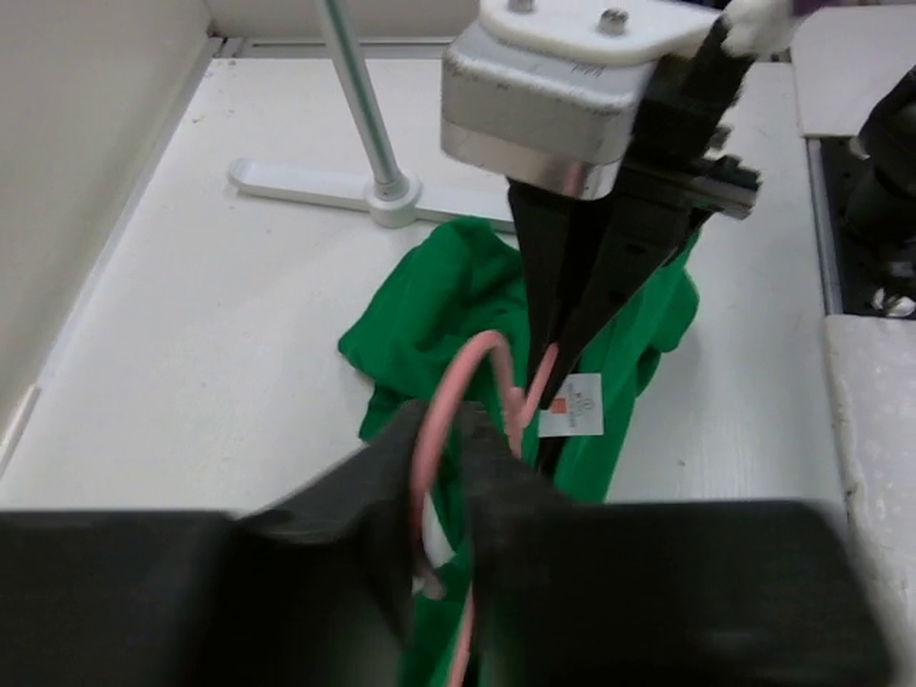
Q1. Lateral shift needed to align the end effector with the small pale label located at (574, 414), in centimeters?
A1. right by 6.1

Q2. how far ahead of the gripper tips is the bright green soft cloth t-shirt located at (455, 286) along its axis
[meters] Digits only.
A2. 0.264

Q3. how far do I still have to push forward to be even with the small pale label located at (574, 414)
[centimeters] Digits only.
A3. 6.8

